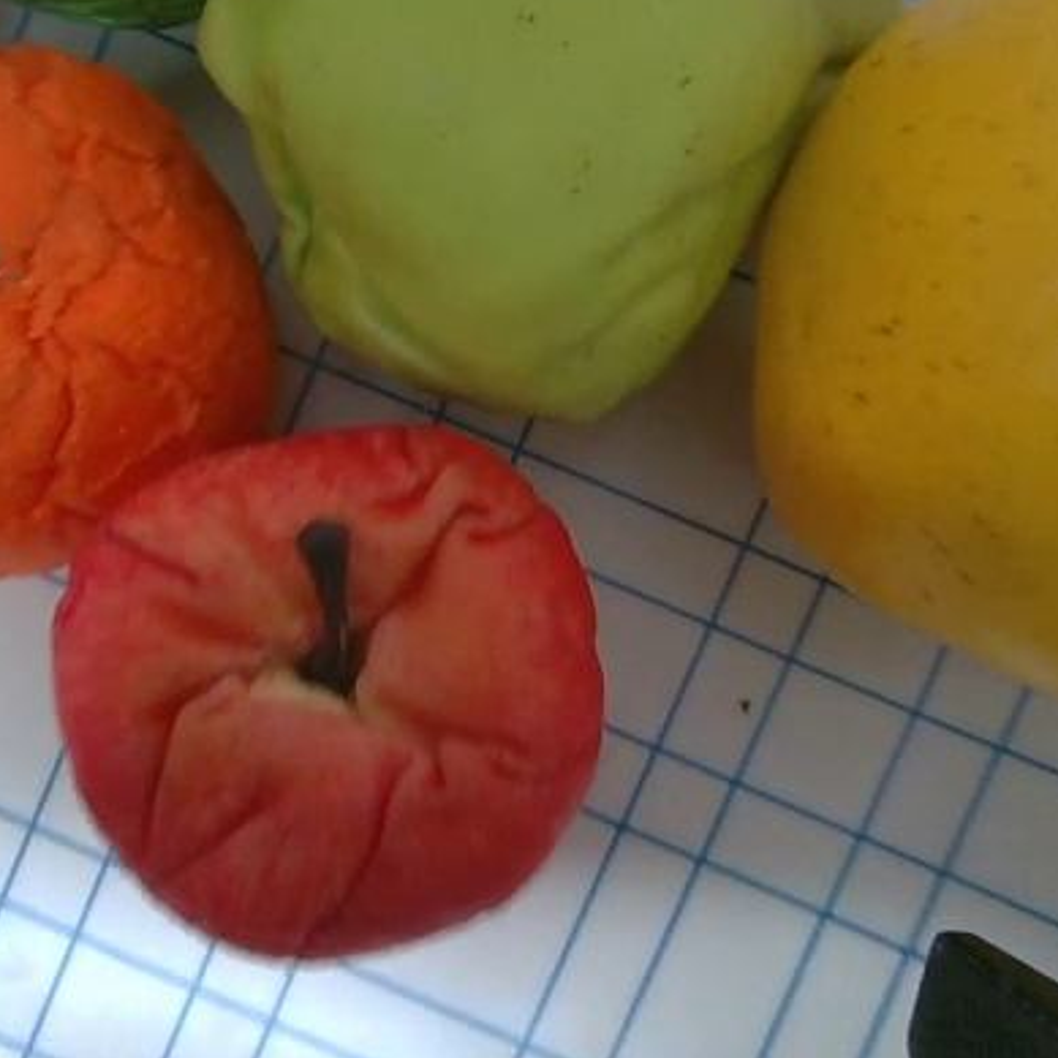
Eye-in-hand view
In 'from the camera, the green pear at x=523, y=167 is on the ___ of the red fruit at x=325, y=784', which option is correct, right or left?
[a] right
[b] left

a

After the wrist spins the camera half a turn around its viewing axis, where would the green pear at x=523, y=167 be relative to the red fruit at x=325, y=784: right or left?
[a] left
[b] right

a

